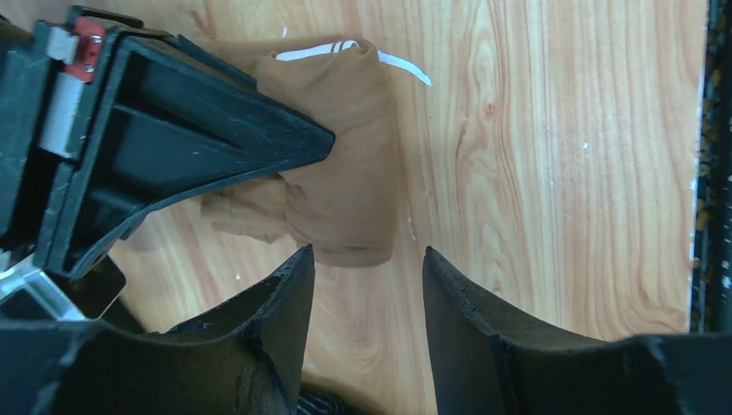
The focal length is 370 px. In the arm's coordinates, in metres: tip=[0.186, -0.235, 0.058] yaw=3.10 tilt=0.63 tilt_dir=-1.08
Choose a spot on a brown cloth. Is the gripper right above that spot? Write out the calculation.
Brown cloth: pixel (326, 202)
Going straight down, the gripper lands at: (393, 224)
Gap right in the image ≈ -0.031 m
Gap up in the image ≈ 0.010 m
Image right, in the arm's axes = (cos(yaw), sin(yaw)) = (cos(3.10), sin(3.10)) = (-0.999, 0.042)
Image up, in the arm's axes = (-sin(yaw), cos(yaw)) = (-0.042, -0.999)
Move = gap right · image right + gap up · image up = -0.031 · (-0.999, 0.042) + 0.010 · (-0.042, -0.999) = (0.031, -0.011) m
Target = tip + move = (0.186, -0.235) + (0.031, -0.011) = (0.217, -0.246) m
Distance to move = √(0.031² + (-0.011)²) = 0.033 m
Lined up (within 0.02 m)? 0.033 ≥ 0.02, so no
